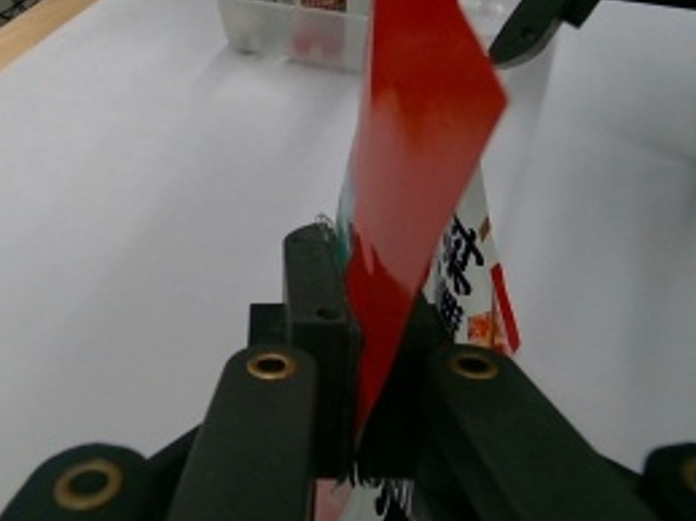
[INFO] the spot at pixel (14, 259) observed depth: 30.6 cm
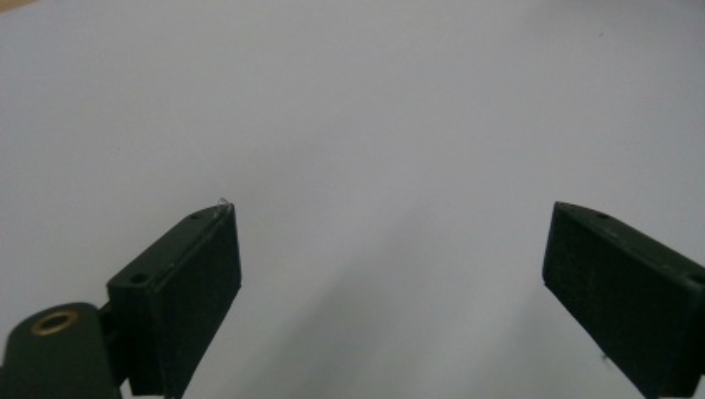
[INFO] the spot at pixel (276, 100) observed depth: 21.6 cm
